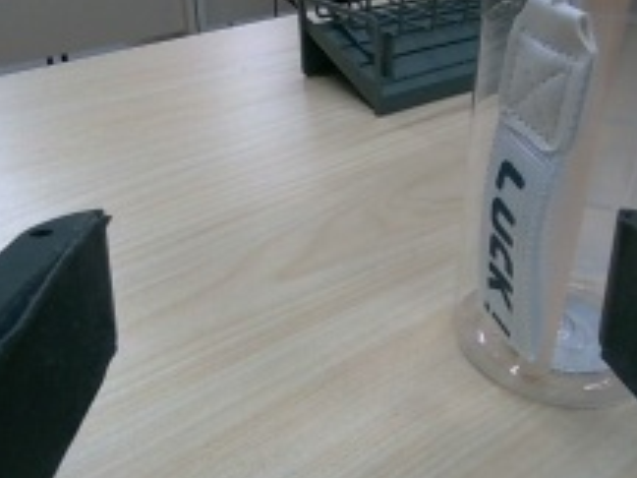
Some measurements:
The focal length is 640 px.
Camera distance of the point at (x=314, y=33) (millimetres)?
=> Approximately 441 mm.
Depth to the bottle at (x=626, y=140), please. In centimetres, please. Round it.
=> Estimated at 15 cm.
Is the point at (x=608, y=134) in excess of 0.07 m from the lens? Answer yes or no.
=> yes
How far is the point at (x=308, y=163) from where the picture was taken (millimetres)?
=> It's roughly 350 mm from the lens.
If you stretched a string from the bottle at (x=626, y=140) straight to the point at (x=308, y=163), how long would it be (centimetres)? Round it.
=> 21 cm or so.
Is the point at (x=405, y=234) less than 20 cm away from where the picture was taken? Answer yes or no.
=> no
